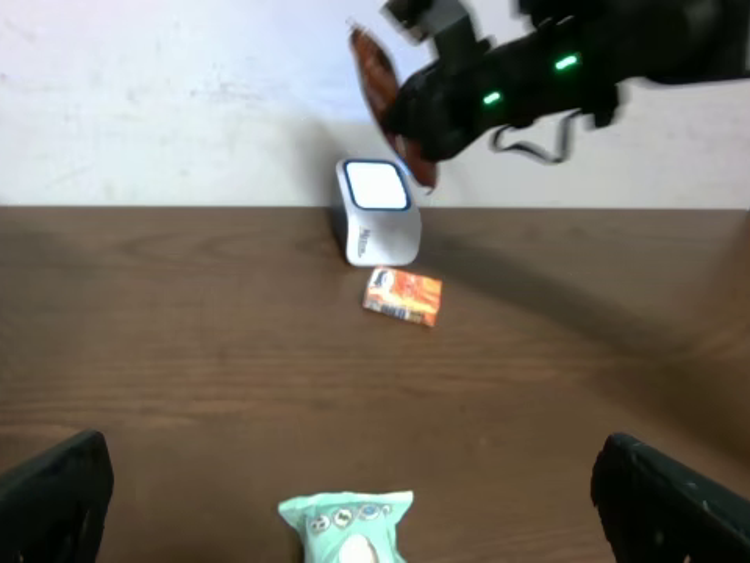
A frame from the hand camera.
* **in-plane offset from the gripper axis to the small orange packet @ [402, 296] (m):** right by 0.06 / down by 0.17
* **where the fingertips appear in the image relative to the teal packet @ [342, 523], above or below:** above
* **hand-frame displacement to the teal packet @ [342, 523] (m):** left by 0.00 / down by 0.19 / forward by 0.14
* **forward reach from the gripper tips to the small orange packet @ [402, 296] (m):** 0.40
